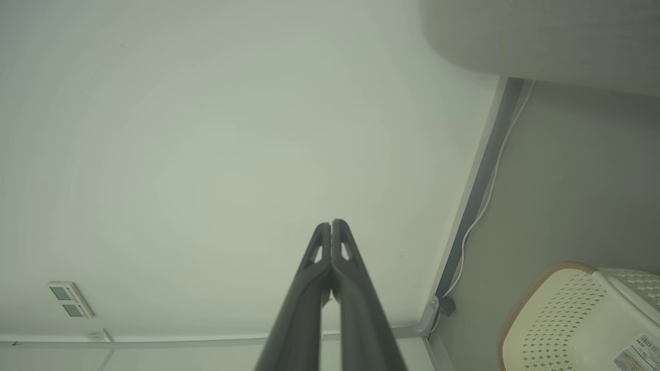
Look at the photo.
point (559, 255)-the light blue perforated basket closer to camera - no light blue perforated basket visible
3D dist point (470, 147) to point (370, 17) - 16.5 inches
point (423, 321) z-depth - 38.6 inches
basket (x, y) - (557, 308)
